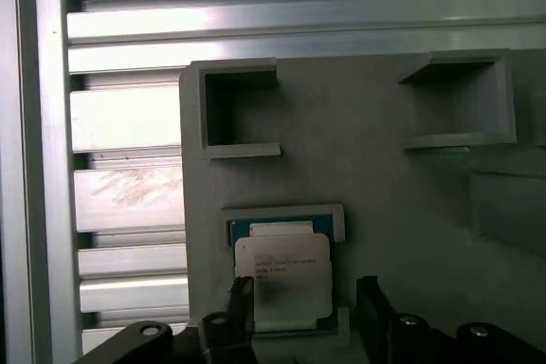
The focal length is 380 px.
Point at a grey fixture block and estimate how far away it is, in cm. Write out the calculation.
Position in the image: (462, 89)
Edges: (413, 101), (512, 95)
Size in the image = sqrt((512 - 413)**2 + (101 - 95)**2) = 99 px
Real size ~ 4.6 cm
Distance from the camera = focal length * real size / size in the image = 380 * 4.6 / 99 = 17.7 cm
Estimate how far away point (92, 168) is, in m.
0.190
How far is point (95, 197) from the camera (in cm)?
18.8
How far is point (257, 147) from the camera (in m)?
0.145
